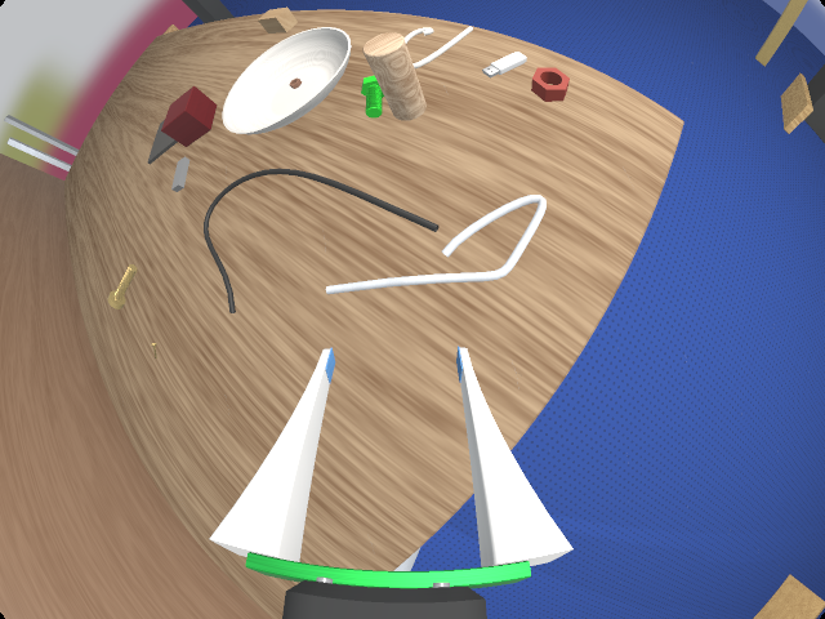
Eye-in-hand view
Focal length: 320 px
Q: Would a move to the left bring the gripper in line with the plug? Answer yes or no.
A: no
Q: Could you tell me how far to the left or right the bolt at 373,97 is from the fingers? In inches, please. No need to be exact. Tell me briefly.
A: From here, 1 inch left.
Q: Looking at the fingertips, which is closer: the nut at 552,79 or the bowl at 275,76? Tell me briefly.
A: closer: the nut
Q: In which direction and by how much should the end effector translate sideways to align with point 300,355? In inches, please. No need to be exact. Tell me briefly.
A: It comes to 3 inches left.
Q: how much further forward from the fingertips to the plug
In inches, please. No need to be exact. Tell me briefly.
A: The plug is 8 inches ahead.
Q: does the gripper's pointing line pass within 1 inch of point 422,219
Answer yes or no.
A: no
